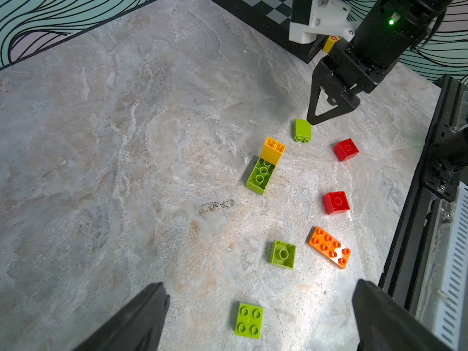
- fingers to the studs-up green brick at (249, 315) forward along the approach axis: 0.09 meters
